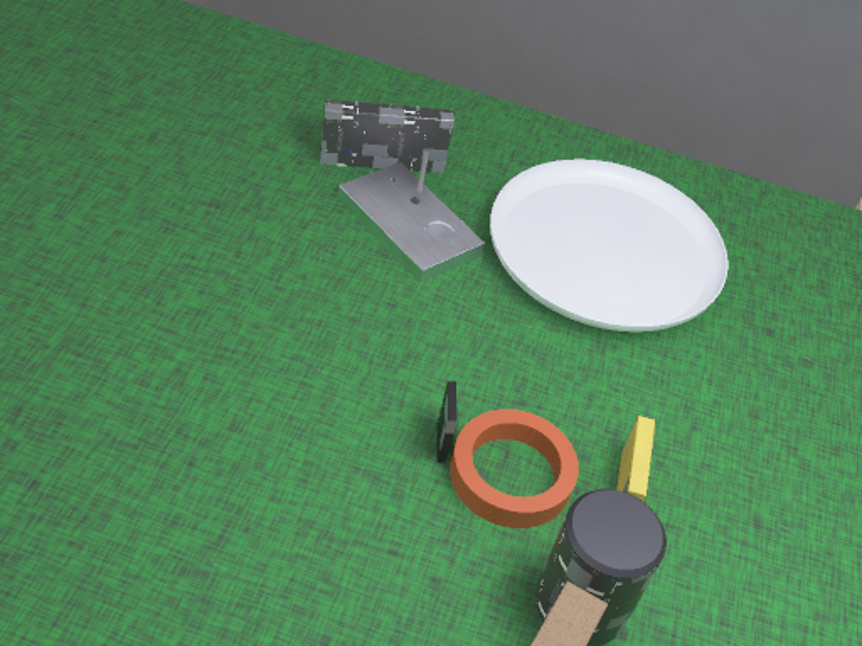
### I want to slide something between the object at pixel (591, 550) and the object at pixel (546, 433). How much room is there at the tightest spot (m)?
0.039

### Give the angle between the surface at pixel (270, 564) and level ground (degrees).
0

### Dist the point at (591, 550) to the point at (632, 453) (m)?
0.164

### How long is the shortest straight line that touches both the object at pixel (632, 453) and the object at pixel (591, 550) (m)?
0.045

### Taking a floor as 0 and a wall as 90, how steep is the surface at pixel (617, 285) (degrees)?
0

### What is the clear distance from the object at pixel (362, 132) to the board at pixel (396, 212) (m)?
0.007

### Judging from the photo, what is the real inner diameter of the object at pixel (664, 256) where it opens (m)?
0.242

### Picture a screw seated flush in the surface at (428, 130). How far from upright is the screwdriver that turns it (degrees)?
90

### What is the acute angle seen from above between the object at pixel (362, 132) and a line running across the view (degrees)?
4

